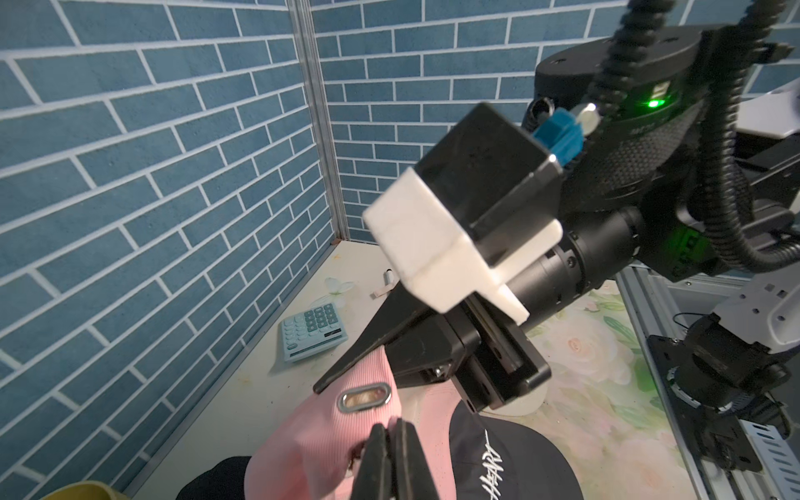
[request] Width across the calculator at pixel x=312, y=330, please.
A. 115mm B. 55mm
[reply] A.
